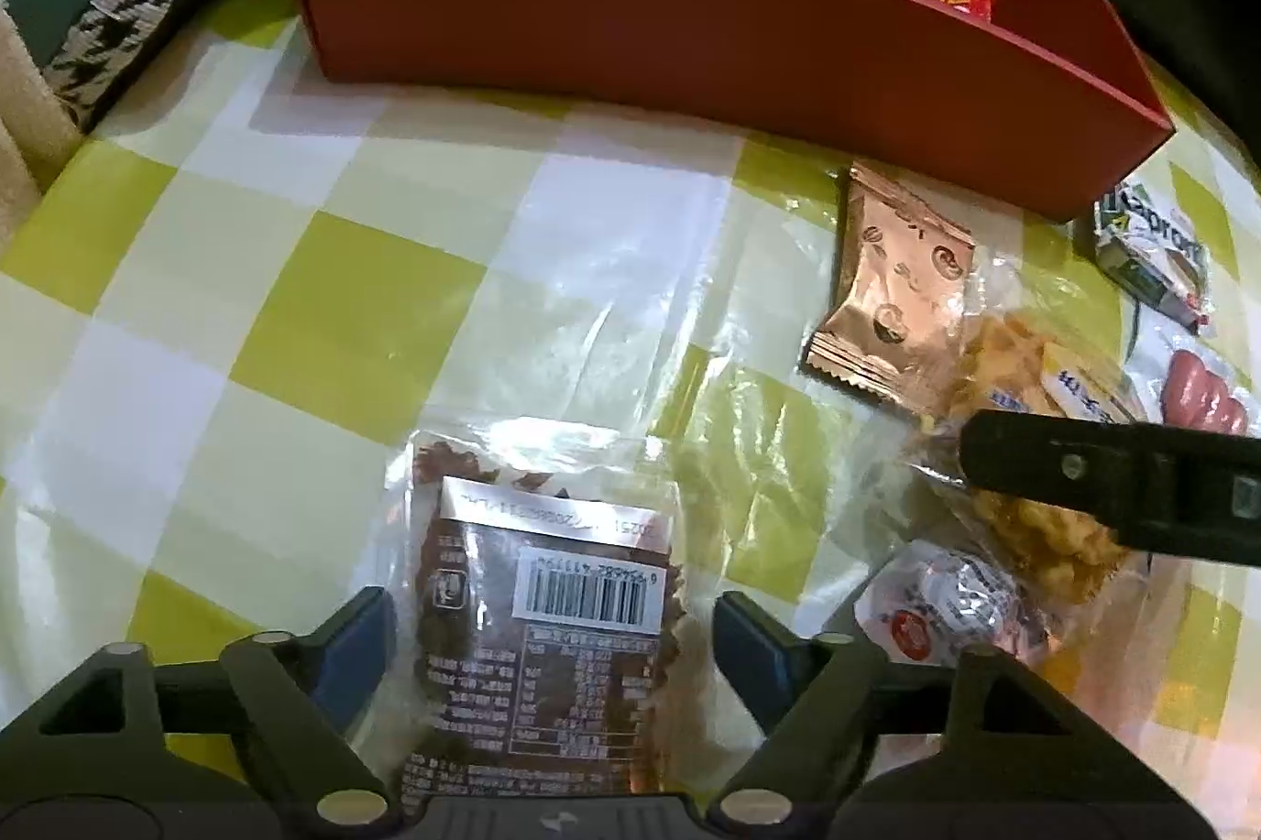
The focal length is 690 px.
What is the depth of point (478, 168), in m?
0.19
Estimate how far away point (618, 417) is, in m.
0.18
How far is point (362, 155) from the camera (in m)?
0.19
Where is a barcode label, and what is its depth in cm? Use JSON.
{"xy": [587, 592], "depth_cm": 14.2}
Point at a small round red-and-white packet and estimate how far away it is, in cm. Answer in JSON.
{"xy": [938, 604], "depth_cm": 16.1}
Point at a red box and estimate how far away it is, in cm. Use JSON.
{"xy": [697, 21], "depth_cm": 16.1}
